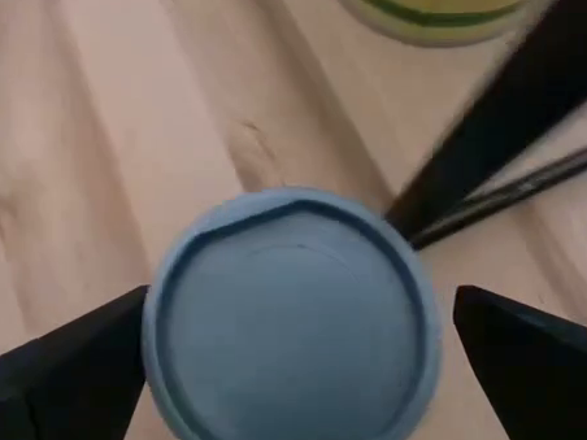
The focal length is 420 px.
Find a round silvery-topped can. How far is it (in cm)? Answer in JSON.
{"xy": [292, 348], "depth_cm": 9.2}
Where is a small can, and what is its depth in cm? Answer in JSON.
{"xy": [427, 18], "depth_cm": 15.9}
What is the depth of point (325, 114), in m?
0.167
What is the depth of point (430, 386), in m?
0.089
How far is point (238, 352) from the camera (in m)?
0.092
